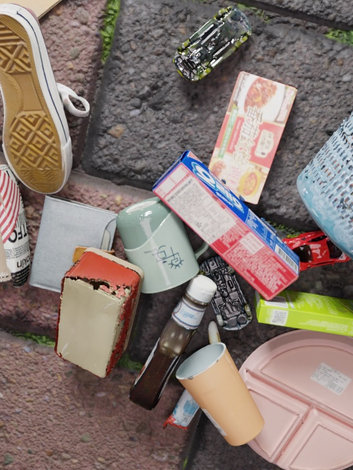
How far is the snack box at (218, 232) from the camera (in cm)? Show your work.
Endpoints: (168, 169), (290, 284)
True span ≈ 21.0 cm
Span in the image = √((290 - 168)² + (284 - 169)²) = 168 px
Focal length ≈ 600 px
Distance = focal length × true span / span in the image = 600 × 21.0 / 168 = 75.0 cm
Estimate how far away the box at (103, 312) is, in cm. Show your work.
Endpoints: (108, 253), (81, 368)
True span ≈ 15.2 cm
Span in the image = √((108 - 81)² + (368 - 253)²) = 118 px
Distance = focal length × true span / span in the image = 600 × 15.2 / 118 = 77.3 cm
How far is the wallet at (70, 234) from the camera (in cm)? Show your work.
Endpoints: (78, 202), (57, 292)
True span ≈ 12.5 cm
Span in the image = √((78 - 57)² + (292 - 202)²) = 92 px
Distance = focal length × true span / span in the image = 600 × 12.5 / 92 = 81.5 cm
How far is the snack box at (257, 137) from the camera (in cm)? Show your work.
Endpoints: (274, 80), (235, 194)
True span ≈ 15.2 cm
Span in the image = √((274 - 235)² + (194 - 80)²) = 120 px
Distance = focal length × true span / span in the image = 600 × 15.2 / 120 = 76.0 cm
